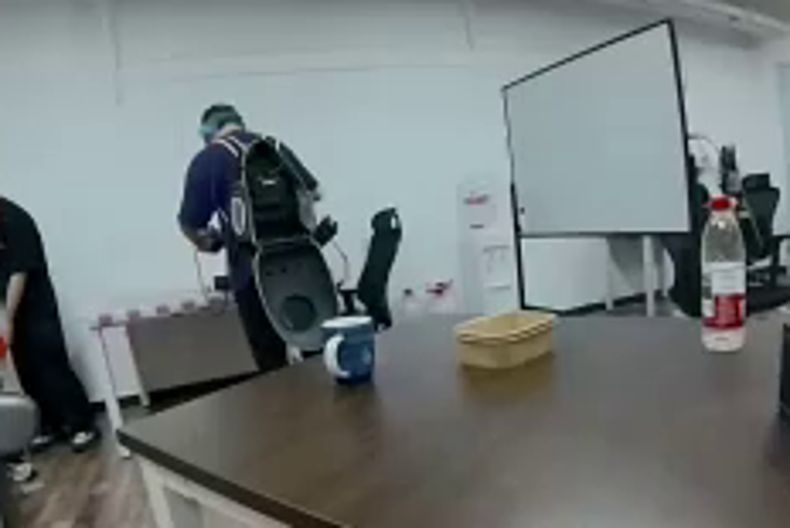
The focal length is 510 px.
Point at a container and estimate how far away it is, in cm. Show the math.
Pixel: (498, 342)
Endpoints: (457, 340), (553, 340)
Apparent size = 553 - 457 = 96 px
Actual size ~ 16.0 cm
Distance from the camera = focal length * actual size / apparent size = 510 * 16.0 / 96 = 85.0 cm
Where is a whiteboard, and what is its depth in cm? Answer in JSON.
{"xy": [597, 124], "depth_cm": 243.1}
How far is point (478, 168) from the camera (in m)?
4.18
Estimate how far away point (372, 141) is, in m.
3.83
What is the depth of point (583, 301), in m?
4.54
